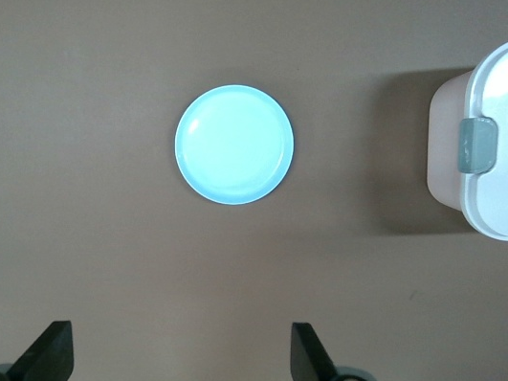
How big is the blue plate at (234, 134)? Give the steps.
Physical size ≈ 18.5 cm
Edge pixels: (234, 85), (234, 204)
Size in pixels = 204 - 85 = 119 px
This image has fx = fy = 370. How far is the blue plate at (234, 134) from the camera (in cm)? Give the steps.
Distance = focal length · physical size / size in pixels = 370 · 18.5 / 119 = 57.5 cm
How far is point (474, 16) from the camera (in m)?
0.548
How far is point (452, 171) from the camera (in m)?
0.488
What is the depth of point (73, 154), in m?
0.614
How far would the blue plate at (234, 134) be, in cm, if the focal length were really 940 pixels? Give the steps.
Distance = focal length · physical size / size in pixels = 940 · 18.5 / 119 = 146.1 cm
